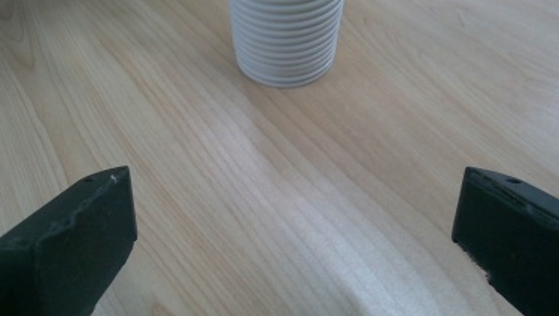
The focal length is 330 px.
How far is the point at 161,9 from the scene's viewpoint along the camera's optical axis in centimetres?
27.6

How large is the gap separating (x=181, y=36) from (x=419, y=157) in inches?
7.79

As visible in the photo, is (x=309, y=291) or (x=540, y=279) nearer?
(x=540, y=279)

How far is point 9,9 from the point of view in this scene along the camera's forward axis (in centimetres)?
28.2

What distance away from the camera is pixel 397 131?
0.663ft

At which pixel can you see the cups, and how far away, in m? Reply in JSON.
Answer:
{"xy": [286, 30], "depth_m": 0.182}

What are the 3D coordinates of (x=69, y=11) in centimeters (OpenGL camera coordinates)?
(-18.8, 13.1, -27.9)

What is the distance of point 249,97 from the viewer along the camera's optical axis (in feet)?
0.718

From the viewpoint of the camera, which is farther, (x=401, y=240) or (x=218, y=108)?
(x=218, y=108)

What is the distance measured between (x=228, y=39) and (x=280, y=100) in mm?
76

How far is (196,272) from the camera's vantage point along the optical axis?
159 mm

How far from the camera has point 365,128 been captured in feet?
0.668

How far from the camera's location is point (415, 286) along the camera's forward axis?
155mm

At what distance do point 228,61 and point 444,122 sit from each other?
15.2 centimetres

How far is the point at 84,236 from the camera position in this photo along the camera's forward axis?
0.211ft

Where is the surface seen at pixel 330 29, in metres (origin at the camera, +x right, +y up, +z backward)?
(0.030, 0.078, -0.197)

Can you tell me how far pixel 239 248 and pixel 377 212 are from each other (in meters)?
0.075

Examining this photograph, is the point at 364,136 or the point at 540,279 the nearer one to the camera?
the point at 540,279
